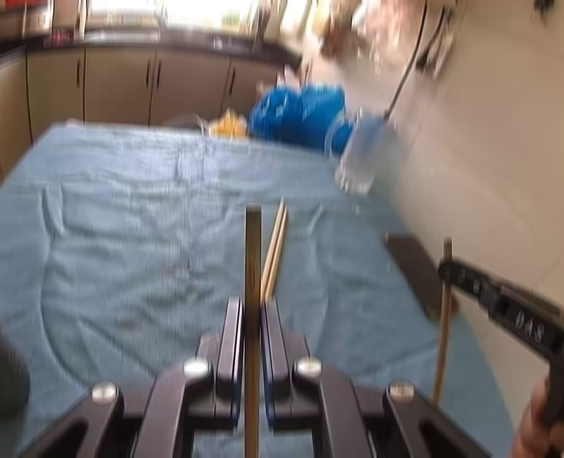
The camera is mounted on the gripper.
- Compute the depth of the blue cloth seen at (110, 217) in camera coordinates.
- 32.9 centimeters
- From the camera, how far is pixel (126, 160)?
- 43.3 centimeters
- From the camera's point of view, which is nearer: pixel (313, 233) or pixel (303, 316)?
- Pixel (303, 316)
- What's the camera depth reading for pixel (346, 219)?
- 49.0 centimeters
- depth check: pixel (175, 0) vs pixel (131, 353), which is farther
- Pixel (175, 0)
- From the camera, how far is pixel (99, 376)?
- 19.1 centimeters
